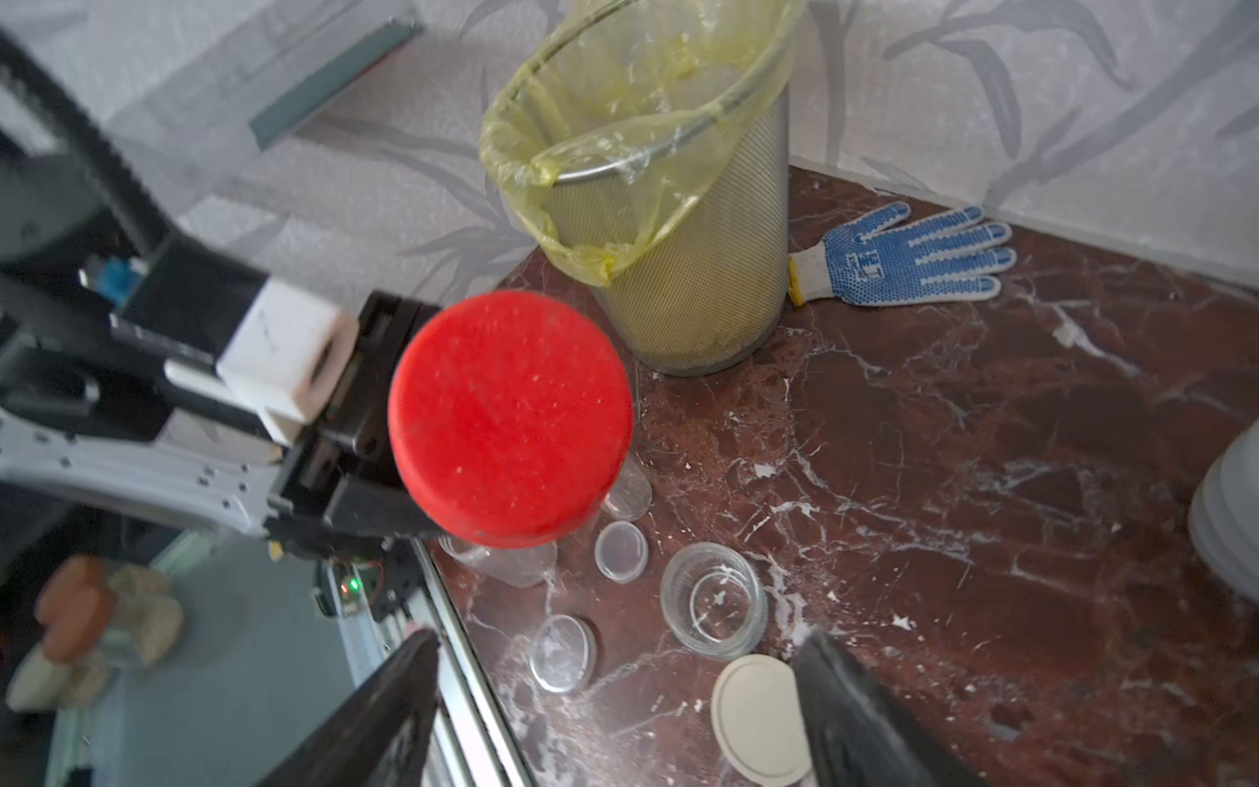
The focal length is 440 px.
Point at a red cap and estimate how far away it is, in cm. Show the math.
Pixel: (509, 395)
Edge pixels: (396, 369), (618, 468)
Apparent size = √((618 − 396)² + (468 − 369)²) = 243 px
Physical size ≈ 6.1 cm
Depth = focal length × physical size ÷ apparent size = 440 × 6.1 ÷ 243 = 11.0 cm
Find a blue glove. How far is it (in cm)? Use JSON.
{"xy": [928, 260], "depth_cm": 48.4}
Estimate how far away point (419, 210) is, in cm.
72.2
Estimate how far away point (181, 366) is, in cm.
12.4
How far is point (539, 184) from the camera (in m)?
0.316
